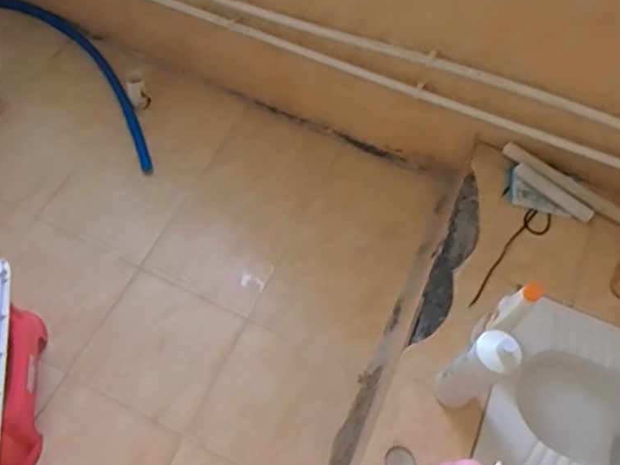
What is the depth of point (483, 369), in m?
0.995
